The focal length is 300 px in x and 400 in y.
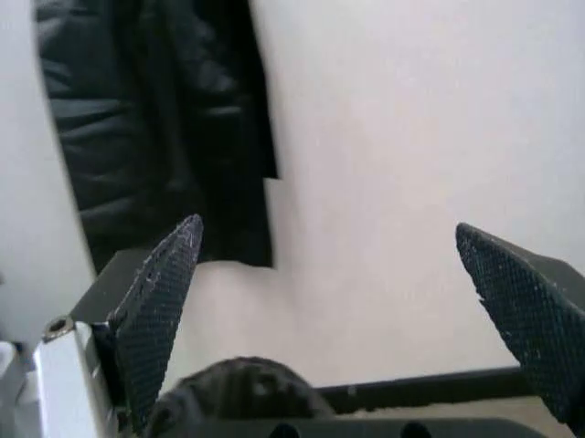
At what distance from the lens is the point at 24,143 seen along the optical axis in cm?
56.7

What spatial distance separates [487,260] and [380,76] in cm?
37.3

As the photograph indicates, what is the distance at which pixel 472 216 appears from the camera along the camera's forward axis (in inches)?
18.20

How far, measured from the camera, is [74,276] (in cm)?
64.9

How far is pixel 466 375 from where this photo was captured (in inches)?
21.83

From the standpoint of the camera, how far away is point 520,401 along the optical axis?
1.778 feet

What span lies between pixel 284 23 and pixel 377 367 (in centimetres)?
49.7

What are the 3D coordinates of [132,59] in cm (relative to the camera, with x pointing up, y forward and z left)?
(16.4, 40.2, 21.5)

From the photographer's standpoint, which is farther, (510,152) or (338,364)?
(338,364)

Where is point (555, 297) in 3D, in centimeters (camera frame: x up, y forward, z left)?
(-1.5, 7.2, -6.6)

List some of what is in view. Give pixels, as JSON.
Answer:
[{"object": "bagged bin", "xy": [239, 388]}]

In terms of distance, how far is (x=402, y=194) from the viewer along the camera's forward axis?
47.1cm

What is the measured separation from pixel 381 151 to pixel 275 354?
37.5 centimetres

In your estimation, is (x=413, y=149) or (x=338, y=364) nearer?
(x=413, y=149)

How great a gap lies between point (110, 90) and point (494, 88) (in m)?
0.53

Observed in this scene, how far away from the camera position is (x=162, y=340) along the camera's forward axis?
0.09 metres

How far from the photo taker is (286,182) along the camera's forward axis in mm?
501
